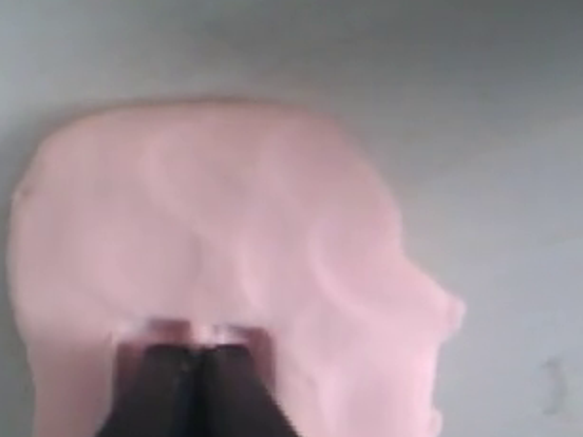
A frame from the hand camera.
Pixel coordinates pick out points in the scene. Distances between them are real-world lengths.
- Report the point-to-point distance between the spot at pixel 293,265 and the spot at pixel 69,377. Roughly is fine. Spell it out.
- three centimetres
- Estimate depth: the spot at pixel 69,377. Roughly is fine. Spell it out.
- thirteen centimetres
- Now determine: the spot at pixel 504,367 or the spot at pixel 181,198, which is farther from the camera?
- the spot at pixel 504,367
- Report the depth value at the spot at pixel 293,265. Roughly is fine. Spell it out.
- twelve centimetres
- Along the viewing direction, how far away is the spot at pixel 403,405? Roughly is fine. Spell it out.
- thirteen centimetres
